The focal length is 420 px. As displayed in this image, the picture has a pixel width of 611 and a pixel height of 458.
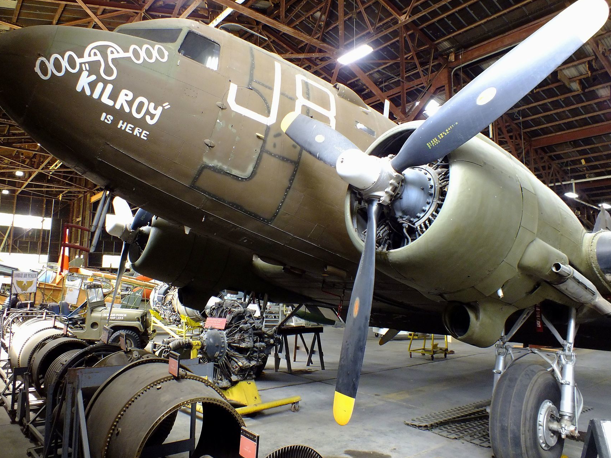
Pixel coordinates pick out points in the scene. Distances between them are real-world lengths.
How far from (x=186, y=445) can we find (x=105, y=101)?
142 inches

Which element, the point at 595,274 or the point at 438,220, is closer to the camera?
the point at 438,220

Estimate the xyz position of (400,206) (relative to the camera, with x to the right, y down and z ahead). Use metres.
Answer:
(1.00, -0.23, 4.43)

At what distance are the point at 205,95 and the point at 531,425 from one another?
502 centimetres

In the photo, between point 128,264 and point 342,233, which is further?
point 128,264

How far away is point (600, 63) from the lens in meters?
13.6

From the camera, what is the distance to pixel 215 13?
1272 cm

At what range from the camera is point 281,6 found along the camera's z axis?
11695 mm

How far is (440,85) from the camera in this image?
13446mm

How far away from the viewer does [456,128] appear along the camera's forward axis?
3937 millimetres

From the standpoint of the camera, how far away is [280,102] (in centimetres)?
496

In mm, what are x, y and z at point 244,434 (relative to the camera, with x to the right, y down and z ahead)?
(-411, 1384, 2848)

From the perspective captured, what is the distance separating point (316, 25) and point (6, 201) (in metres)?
45.5

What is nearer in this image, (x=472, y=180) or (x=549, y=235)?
(x=472, y=180)

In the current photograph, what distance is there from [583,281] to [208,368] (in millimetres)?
4425

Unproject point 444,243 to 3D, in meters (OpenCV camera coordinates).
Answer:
(1.31, 0.13, 3.96)

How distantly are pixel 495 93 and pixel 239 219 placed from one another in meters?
2.90

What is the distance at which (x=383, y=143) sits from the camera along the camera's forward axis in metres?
4.84

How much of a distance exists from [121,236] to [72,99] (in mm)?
3939

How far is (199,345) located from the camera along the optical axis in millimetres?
7663

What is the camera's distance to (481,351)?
15.8 m

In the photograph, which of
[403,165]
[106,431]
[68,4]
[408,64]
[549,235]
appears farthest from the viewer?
[408,64]

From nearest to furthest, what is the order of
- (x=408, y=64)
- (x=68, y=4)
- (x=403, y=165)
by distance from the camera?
1. (x=403, y=165)
2. (x=68, y=4)
3. (x=408, y=64)
